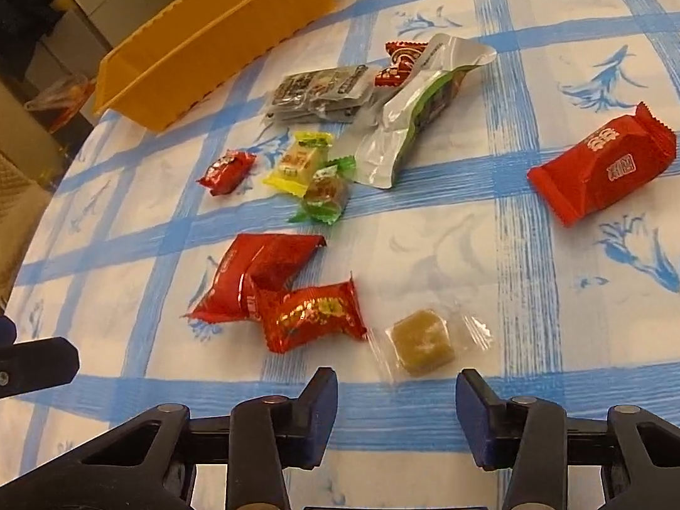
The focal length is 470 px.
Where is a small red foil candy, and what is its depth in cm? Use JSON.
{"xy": [313, 313], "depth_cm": 19.5}
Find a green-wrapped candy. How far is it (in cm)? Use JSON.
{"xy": [324, 194], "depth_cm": 24.1}
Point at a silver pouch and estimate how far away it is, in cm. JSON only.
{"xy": [419, 109], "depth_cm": 24.3}
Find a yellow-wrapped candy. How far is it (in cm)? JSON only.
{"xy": [296, 162], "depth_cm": 26.9}
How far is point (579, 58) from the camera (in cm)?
25.4
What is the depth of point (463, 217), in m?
0.220
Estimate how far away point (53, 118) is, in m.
1.788
